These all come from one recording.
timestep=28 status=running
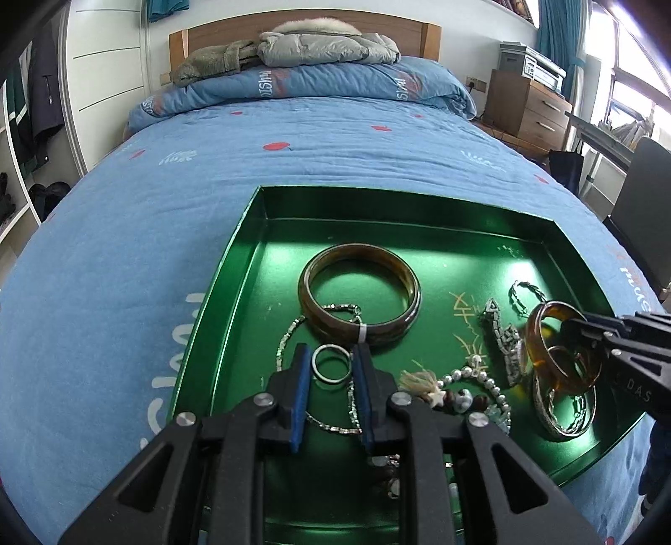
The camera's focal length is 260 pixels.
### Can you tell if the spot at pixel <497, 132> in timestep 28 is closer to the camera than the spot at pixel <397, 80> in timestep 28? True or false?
False

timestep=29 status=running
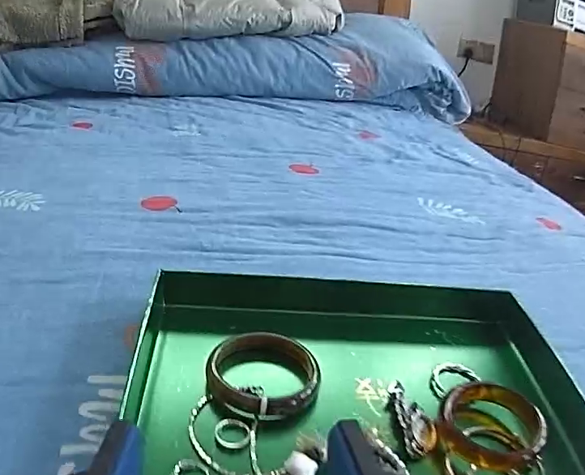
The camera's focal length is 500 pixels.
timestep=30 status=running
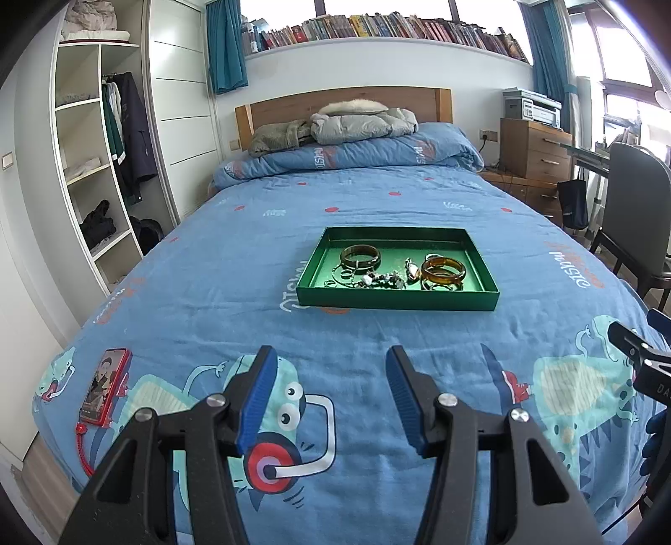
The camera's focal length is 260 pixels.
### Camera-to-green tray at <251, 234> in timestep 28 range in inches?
6.8 inches

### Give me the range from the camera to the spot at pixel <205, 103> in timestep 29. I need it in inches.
43.6 inches

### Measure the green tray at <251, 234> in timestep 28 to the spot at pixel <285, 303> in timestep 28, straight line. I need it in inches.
2.3 inches

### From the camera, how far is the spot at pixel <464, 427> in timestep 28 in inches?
2.4 inches

